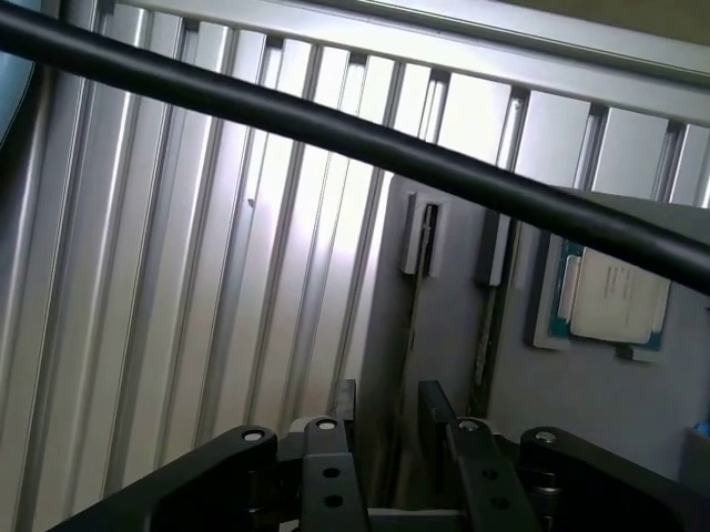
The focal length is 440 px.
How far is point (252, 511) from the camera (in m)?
0.099
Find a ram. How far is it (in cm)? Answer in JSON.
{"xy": [411, 316], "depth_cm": 20.0}
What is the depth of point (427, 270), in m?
0.187
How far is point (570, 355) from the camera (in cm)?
20.6
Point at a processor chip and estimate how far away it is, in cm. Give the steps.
Position in the image: (616, 293)
Edge pixels: (573, 290), (665, 309)
Size in the image = √((665 − 573)² + (309 − 290)²) = 94 px
Real size ≈ 4.4 cm
Distance from the camera = focal length × real size ÷ size in the image = 440 × 4.4 ÷ 94 = 20.6 cm
